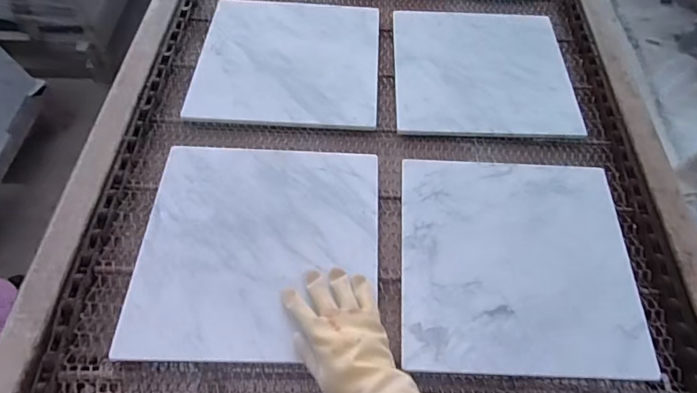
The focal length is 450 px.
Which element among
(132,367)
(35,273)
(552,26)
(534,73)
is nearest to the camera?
(132,367)

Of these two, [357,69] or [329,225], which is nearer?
[329,225]

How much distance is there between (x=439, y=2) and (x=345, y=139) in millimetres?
395

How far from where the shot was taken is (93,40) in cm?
158.7

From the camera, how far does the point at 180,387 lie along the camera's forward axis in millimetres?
514

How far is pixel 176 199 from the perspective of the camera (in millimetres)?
633

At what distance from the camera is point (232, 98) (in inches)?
29.11

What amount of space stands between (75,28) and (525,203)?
156.1 centimetres

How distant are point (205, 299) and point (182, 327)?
40 millimetres

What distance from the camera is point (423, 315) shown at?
0.546 metres

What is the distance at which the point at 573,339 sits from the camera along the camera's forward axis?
0.527 meters

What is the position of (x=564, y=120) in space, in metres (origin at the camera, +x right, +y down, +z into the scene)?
(0.348, -0.122, 0.711)

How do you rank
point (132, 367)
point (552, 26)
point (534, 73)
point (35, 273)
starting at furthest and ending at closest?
point (552, 26) → point (534, 73) → point (35, 273) → point (132, 367)

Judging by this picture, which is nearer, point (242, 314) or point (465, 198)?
point (242, 314)

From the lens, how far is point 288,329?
53.8 centimetres

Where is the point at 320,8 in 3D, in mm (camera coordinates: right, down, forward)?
(-50, -353, 867)

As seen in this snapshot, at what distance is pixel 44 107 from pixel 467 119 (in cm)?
144.4

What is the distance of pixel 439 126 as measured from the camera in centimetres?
71.0

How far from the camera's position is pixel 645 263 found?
58.4cm

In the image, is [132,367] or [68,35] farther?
[68,35]

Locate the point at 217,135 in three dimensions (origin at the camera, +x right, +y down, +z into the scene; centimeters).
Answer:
(-19.9, -9.3, 71.4)

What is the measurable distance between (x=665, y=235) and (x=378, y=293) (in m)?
0.413

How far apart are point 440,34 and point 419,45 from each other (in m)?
0.049
